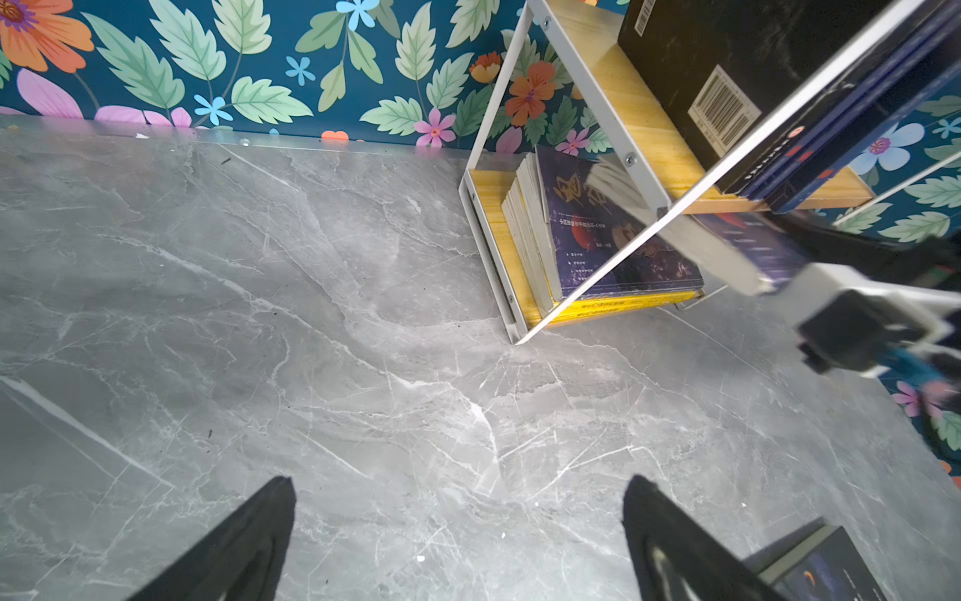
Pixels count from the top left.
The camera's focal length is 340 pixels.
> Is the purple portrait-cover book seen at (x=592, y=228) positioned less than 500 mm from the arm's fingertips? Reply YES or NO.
YES
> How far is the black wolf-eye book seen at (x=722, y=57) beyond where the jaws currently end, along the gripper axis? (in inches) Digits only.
6.2
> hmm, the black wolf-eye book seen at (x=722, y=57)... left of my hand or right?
right
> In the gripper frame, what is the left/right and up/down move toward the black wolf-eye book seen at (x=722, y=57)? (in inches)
right by 5.8 and up by 4.7
